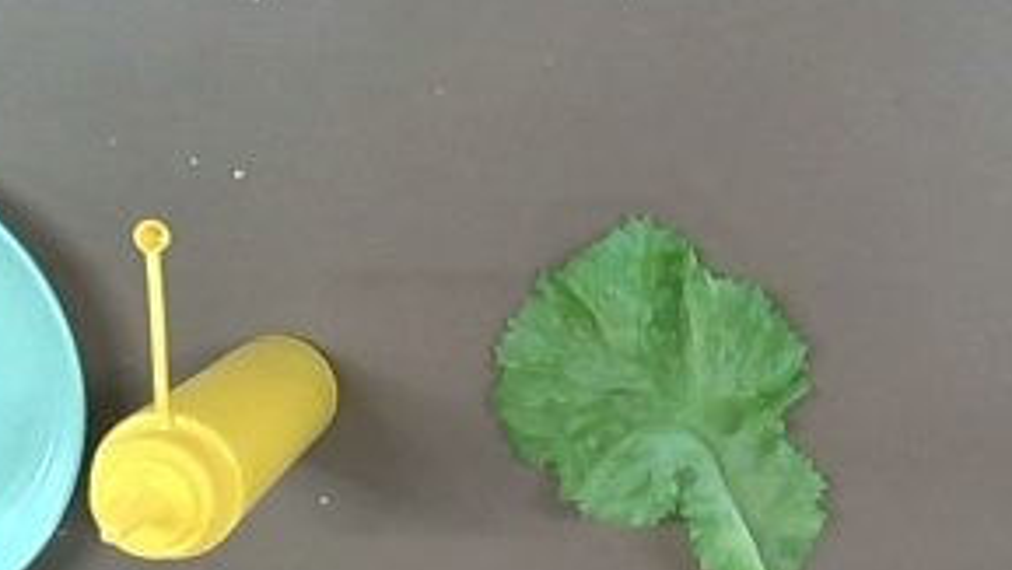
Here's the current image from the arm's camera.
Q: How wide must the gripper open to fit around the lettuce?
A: 145 millimeters
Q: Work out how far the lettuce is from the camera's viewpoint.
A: 543 millimeters
